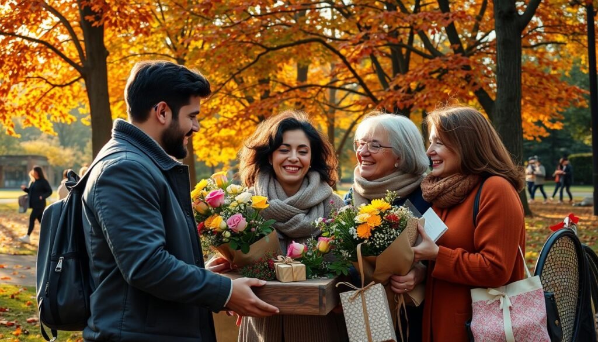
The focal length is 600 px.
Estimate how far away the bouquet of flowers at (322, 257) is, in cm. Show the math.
Edges: (285, 254), (352, 267)
True size: about 33.4 cm
Apparent size = sqrt((352 - 285)^2 + (267 - 254)^2) = 68 px
Distance = focal length * true size / apparent size = 600 * 33.4 / 68 = 294.7 cm
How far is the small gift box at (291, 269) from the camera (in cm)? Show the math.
Edges: (274, 269), (305, 269)
True size: about 14.5 cm
Apparent size = 305 - 274 = 31 px
Distance = focal length * true size / apparent size = 600 * 14.5 / 31 = 280.6 cm
